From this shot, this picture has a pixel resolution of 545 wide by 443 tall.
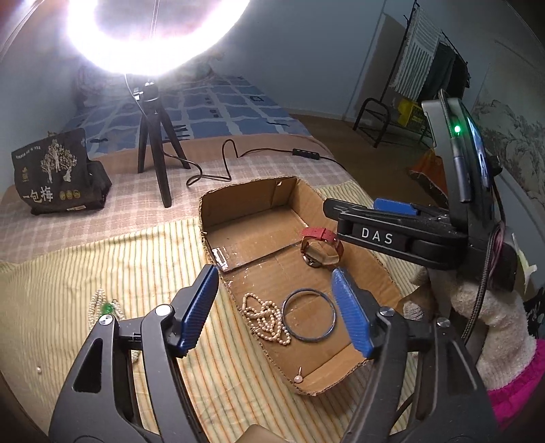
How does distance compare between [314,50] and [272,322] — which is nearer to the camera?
[272,322]

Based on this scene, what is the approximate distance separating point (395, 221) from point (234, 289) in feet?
0.658

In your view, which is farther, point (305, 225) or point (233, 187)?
point (305, 225)

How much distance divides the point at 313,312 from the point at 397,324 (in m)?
0.189

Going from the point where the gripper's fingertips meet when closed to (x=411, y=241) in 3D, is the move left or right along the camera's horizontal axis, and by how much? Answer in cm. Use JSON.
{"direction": "right", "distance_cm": 7.5}

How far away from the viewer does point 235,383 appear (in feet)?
0.547

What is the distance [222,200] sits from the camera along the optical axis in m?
0.281

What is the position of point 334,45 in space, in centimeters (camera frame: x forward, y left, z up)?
(128.5, -52.0, 143.5)

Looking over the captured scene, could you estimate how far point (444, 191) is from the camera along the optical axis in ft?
3.767

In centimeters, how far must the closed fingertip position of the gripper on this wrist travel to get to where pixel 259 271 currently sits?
14.2

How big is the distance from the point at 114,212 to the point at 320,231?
1.080 feet

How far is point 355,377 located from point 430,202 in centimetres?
146.9

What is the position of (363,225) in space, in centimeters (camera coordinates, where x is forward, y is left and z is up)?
(12.1, -5.5, -0.6)

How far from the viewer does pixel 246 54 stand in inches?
46.93

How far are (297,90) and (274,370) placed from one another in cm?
186.5

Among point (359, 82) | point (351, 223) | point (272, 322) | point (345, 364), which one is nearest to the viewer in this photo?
point (351, 223)

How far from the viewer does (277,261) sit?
0.281m

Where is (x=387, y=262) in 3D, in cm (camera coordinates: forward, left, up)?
(31.6, -19.6, -8.2)

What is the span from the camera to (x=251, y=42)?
112.4cm

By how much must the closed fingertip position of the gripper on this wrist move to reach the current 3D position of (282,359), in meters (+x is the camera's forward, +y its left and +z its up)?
(0.061, -0.010, -0.124)

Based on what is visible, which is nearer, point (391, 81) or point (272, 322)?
point (272, 322)

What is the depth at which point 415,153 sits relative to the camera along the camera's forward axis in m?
1.857

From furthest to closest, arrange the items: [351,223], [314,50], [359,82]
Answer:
[359,82]
[314,50]
[351,223]

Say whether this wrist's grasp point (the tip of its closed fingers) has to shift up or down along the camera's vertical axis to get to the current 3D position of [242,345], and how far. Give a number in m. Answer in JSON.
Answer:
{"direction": "down", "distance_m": 0.110}

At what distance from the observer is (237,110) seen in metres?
0.707

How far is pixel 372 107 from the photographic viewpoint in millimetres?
1699

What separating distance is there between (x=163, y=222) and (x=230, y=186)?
125 millimetres
